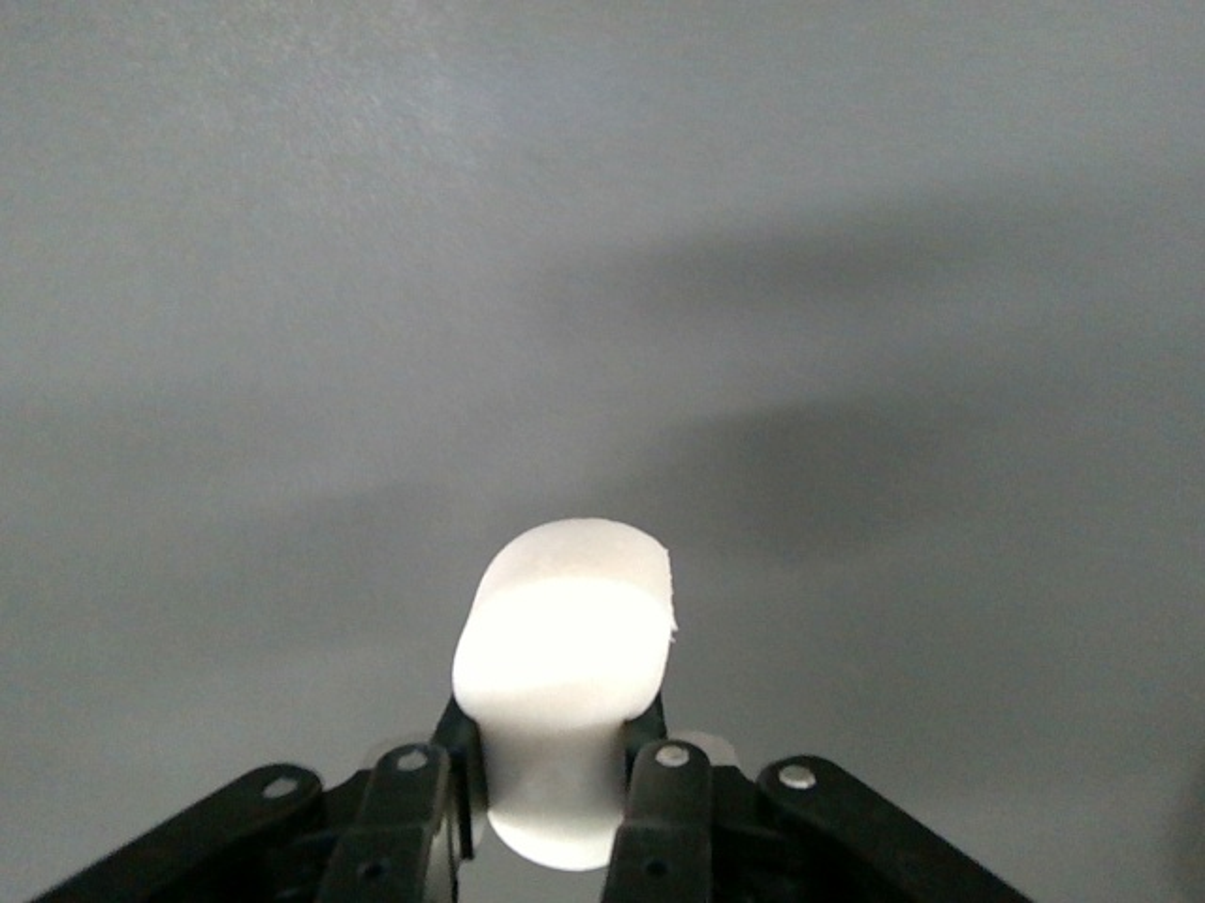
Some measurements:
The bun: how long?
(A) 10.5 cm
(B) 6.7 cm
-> B
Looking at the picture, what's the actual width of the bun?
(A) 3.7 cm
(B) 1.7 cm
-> A
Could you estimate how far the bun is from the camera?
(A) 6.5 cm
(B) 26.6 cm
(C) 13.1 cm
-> C
